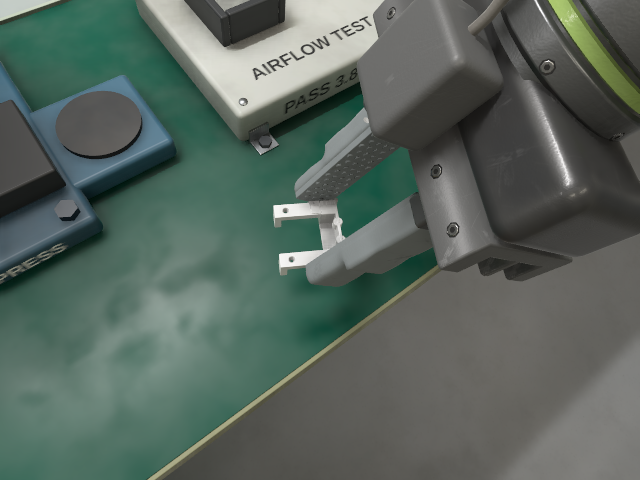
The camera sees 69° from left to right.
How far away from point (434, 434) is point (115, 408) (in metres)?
0.86

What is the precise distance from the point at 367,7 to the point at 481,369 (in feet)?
2.92

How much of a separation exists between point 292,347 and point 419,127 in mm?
169

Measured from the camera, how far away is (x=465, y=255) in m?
0.14

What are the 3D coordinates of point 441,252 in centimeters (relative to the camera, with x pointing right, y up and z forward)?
(3.7, -0.4, 14.2)

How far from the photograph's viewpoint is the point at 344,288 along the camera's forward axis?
0.949ft

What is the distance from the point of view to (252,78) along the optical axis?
315mm

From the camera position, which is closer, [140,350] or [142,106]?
[140,350]

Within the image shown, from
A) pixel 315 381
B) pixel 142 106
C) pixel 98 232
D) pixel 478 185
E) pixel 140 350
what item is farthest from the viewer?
pixel 315 381

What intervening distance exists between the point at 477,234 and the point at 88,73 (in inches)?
12.72

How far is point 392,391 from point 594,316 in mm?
541

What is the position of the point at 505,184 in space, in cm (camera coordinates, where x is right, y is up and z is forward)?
(5.0, 1.5, 12.6)

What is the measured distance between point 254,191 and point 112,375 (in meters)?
0.14

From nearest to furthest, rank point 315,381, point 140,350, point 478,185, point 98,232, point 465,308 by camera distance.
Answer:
point 478,185
point 140,350
point 98,232
point 315,381
point 465,308

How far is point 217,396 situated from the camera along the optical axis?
0.26 meters

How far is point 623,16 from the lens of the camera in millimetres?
104

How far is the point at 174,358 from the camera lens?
0.26 m

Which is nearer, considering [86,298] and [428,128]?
[428,128]

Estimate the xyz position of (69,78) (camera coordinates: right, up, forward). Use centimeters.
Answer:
(-18.2, 11.7, 33.7)

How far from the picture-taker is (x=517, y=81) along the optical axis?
0.418 feet

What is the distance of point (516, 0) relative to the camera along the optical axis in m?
0.12

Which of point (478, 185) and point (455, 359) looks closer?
point (478, 185)

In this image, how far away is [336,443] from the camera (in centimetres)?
94.4
